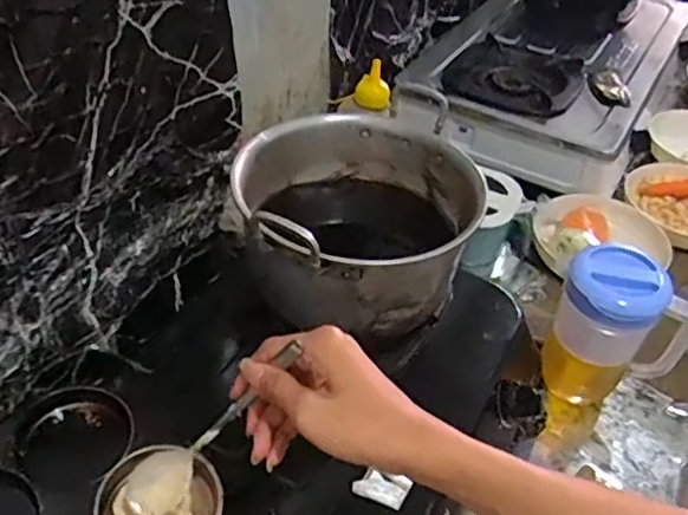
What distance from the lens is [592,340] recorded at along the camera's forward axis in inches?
27.20

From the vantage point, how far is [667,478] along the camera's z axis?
70.6 cm

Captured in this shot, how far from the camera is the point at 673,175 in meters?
1.023

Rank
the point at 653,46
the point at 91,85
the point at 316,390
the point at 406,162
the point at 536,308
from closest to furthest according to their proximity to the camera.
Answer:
the point at 316,390 → the point at 91,85 → the point at 406,162 → the point at 536,308 → the point at 653,46

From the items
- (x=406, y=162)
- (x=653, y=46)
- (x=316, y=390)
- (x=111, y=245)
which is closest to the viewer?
(x=316, y=390)

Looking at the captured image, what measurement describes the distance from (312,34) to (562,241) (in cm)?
43.0

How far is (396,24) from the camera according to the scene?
41.80 inches

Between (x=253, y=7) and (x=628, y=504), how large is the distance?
0.587 m

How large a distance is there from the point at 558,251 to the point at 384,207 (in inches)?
11.63

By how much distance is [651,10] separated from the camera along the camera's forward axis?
1.264 meters

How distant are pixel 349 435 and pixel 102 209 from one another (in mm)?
354

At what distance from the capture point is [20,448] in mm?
514

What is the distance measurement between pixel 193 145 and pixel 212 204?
0.262ft

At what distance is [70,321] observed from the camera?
0.611m

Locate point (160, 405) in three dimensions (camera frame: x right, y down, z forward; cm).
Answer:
(-20.6, 16.7, 74.9)

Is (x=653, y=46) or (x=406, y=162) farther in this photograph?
(x=653, y=46)

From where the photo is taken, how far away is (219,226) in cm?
76.3

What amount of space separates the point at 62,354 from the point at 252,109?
13.85 inches

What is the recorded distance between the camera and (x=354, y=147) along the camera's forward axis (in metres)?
0.719

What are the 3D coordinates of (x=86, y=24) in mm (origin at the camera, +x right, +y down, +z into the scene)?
(-204, -185, 528)

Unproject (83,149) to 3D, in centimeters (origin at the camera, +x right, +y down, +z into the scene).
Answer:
(-22.3, -9.3, 57.1)

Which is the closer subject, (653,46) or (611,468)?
(611,468)

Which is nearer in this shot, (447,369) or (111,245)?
(111,245)
